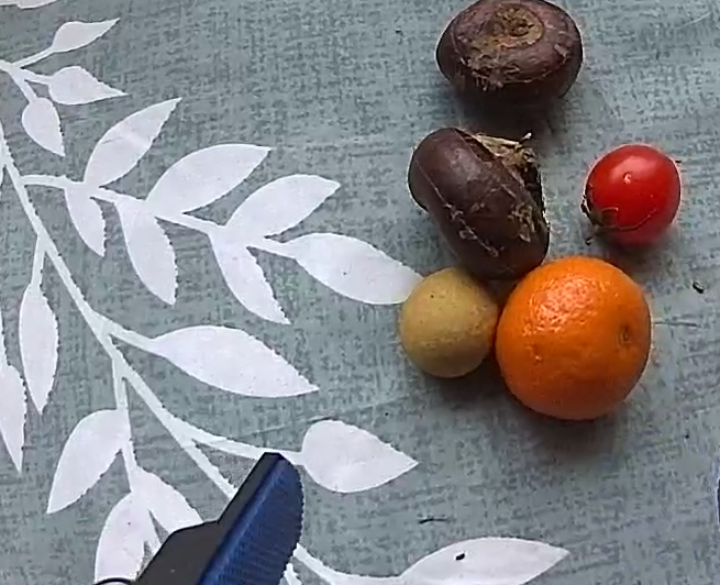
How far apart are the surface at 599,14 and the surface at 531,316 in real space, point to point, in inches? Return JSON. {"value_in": 5}
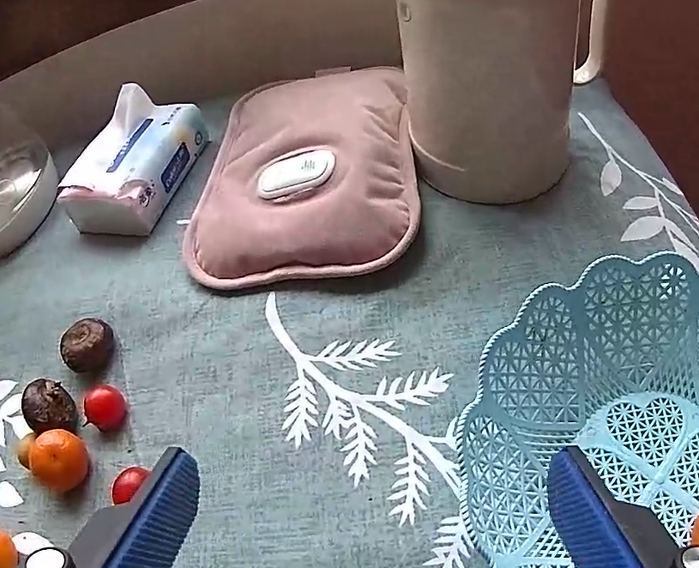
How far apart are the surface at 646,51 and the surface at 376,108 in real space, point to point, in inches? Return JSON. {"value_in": 16}
